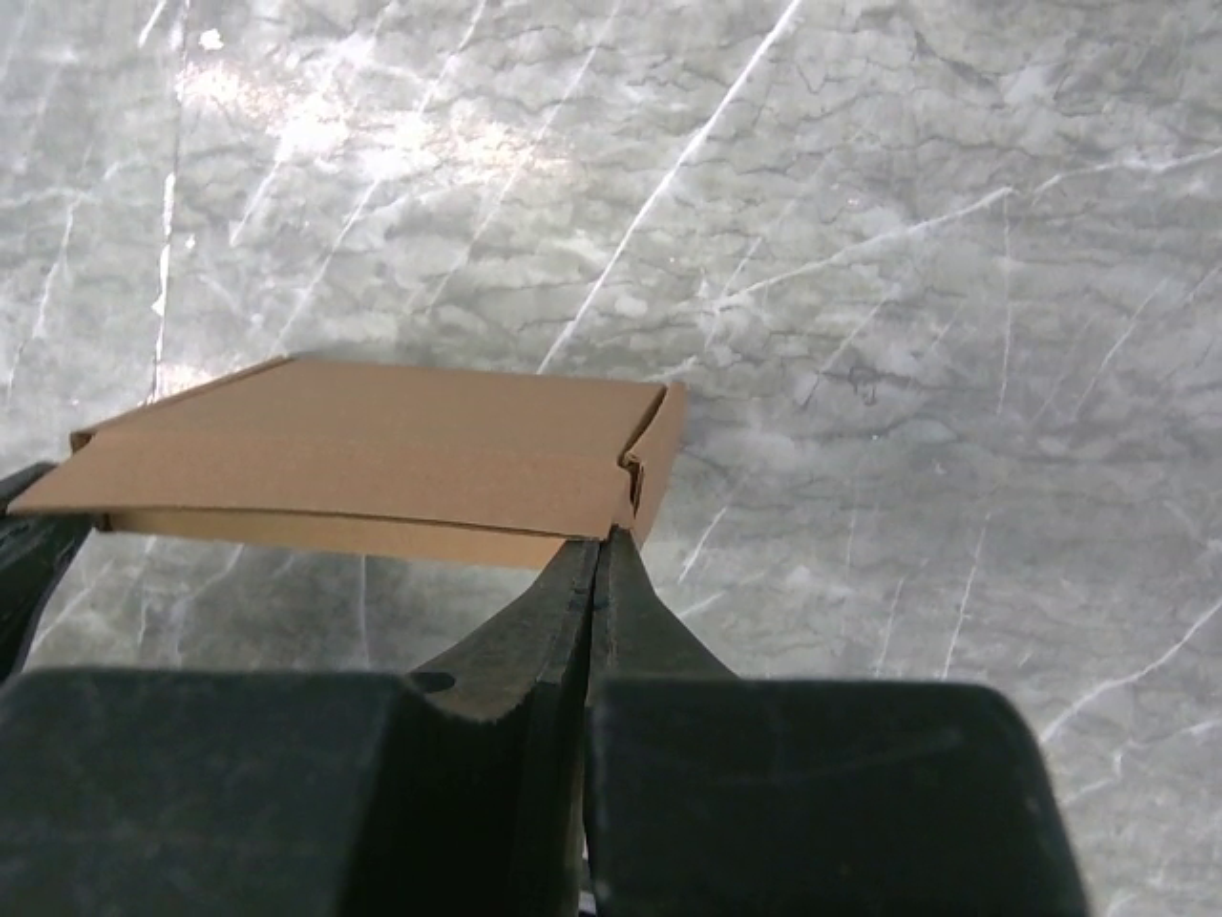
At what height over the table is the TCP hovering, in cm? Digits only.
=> 10.2
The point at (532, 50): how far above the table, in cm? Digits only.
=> 0.0
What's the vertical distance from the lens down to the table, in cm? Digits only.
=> 24.2
